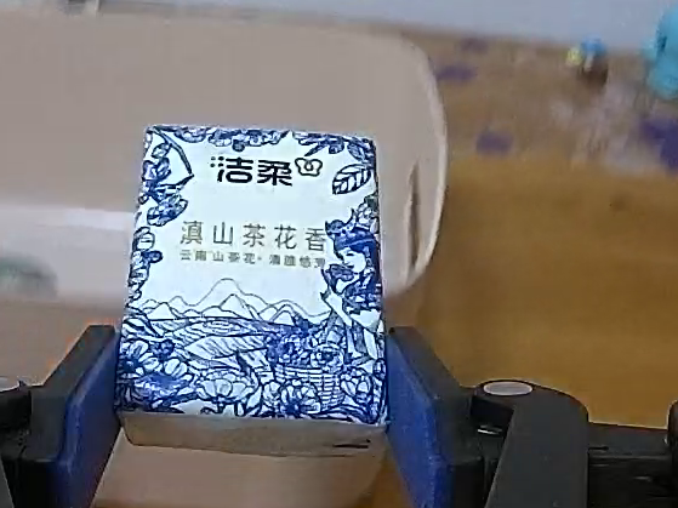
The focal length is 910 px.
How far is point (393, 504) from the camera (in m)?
0.324
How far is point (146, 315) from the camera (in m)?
0.136
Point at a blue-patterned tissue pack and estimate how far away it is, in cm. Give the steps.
Pixel: (249, 337)
Endpoints: (129, 286), (381, 294)
Span in the image = √((381 - 129)² + (294 - 286)²) = 252 px
Physical span ≈ 3.9 cm
Distance from the camera = focal length · physical span / span in the image = 910 · 3.9 / 252 = 14.1 cm
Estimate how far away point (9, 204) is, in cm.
48.2
